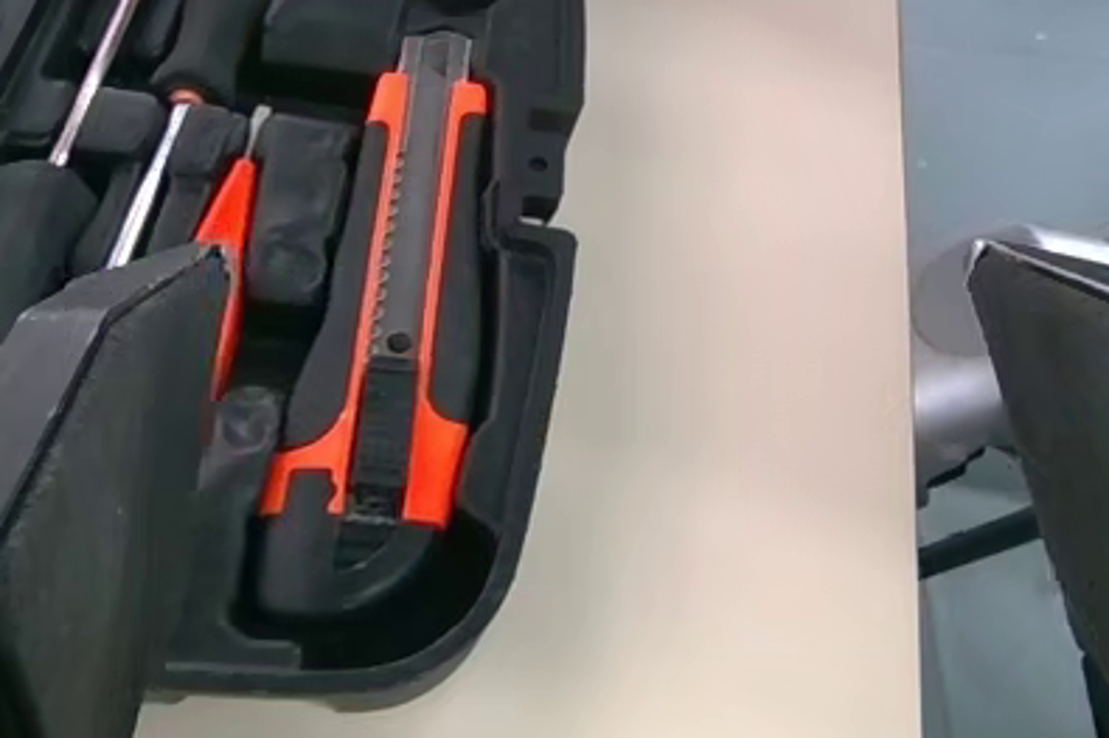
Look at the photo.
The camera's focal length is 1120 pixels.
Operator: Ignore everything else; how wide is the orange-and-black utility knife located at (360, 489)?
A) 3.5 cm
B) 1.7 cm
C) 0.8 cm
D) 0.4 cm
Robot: A) 3.5 cm
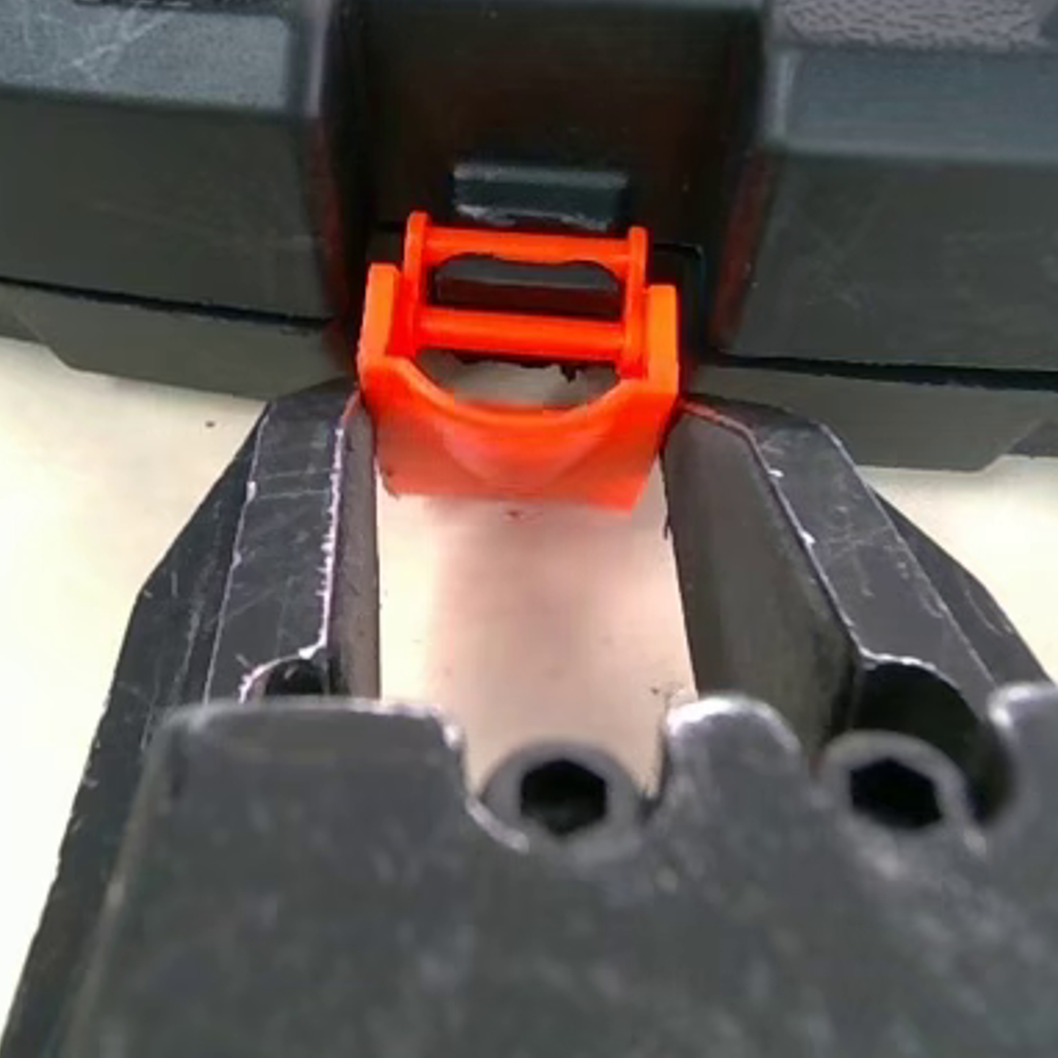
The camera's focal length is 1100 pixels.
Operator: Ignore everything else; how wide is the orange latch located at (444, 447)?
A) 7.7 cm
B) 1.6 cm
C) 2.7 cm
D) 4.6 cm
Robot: C) 2.7 cm
